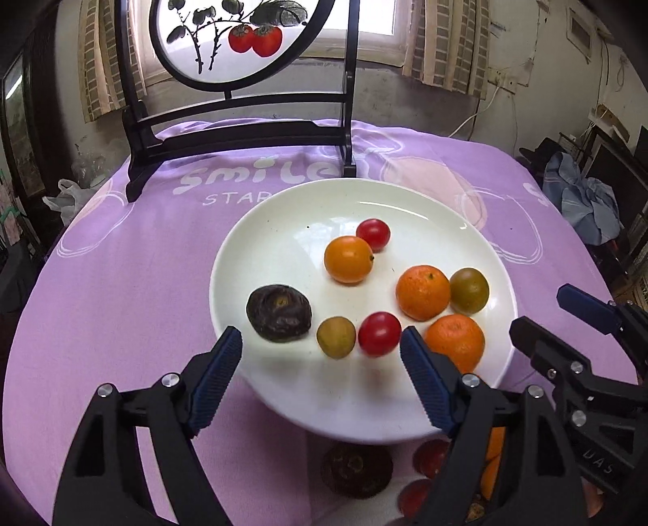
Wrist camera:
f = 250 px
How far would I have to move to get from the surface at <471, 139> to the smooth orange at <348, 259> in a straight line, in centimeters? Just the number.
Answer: 110.1
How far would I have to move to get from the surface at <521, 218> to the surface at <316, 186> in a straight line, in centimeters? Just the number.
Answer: 31.1
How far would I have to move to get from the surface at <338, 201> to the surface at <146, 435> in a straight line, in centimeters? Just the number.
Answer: 28.8
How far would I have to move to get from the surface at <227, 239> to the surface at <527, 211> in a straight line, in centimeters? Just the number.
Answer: 43.2
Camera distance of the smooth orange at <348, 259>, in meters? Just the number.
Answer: 0.187
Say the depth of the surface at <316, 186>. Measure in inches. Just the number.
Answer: 10.2
